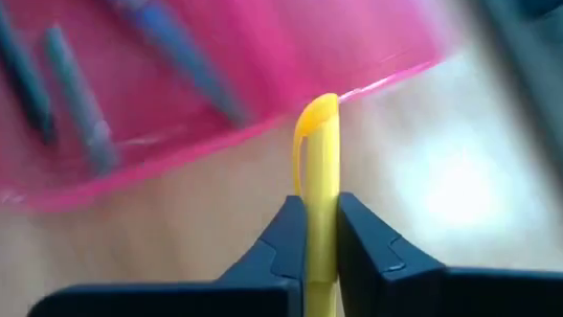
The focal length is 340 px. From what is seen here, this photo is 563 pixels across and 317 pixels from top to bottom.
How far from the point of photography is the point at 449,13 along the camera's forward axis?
0.35 meters

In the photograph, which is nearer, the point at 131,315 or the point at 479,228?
the point at 131,315

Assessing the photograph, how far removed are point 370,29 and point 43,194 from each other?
0.26 metres

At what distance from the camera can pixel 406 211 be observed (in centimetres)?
24.9

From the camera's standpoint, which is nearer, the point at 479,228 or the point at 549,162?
the point at 479,228

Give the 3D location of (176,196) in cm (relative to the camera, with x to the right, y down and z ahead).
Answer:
(-5.5, 2.0, 17.8)

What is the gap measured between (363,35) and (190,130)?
0.576 feet

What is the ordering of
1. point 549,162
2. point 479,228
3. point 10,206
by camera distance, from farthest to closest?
point 549,162
point 479,228
point 10,206

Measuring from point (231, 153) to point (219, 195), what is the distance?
0.084 feet

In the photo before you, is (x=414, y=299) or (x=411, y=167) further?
(x=411, y=167)

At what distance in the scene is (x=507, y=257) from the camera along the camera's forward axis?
28.6 cm

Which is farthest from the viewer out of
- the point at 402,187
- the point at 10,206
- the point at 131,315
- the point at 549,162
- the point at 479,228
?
the point at 549,162

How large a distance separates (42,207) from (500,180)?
35.0 centimetres

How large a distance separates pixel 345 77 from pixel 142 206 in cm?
17.2

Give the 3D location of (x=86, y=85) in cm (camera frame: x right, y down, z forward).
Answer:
(-10.0, -3.8, 17.3)

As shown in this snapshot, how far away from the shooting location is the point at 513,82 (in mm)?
353

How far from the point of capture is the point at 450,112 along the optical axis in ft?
1.01

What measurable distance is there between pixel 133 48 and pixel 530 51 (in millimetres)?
424

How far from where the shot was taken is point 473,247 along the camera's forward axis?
0.27 m

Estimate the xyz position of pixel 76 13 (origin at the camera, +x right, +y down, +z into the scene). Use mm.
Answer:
(-110, -78, 180)

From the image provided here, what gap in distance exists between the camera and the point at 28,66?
6.43 inches

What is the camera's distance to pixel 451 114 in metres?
0.31

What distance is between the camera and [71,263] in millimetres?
151
